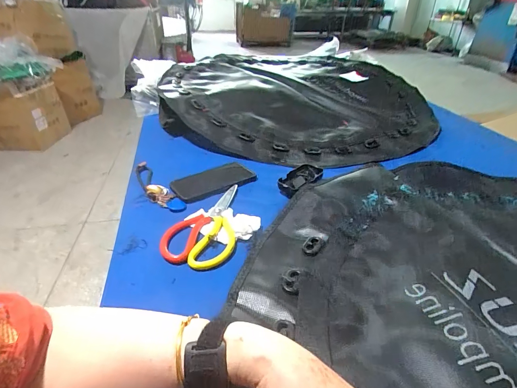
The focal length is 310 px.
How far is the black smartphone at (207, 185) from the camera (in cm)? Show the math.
Opposite edges: (176, 196), (253, 172)
Actual size parallel to the image plane ≈ 16.1 cm
Apparent size = √((253 − 176)² + (196 − 172)²) = 81 px
Distance = focal length × actual size ÷ apparent size = 310 × 16.1 ÷ 81 = 61.6 cm
